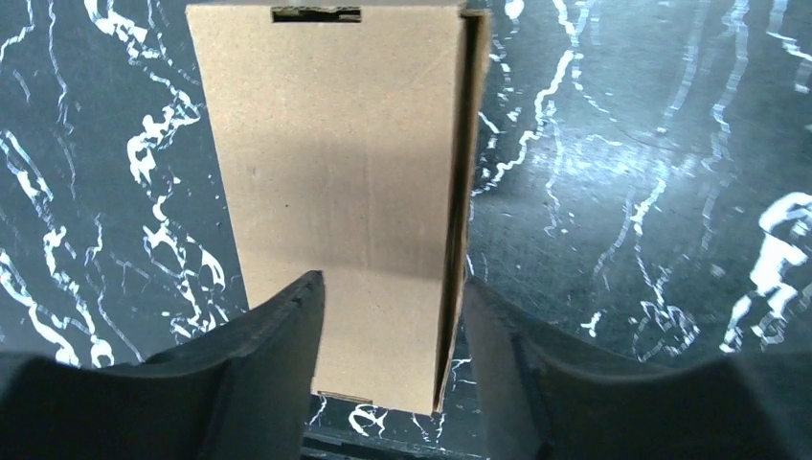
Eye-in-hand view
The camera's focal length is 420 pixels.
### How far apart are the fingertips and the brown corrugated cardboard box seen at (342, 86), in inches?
About 2.7 inches from the brown corrugated cardboard box seen at (342, 86).

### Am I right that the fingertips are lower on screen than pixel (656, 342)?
No.

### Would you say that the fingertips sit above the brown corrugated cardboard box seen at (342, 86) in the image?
No.

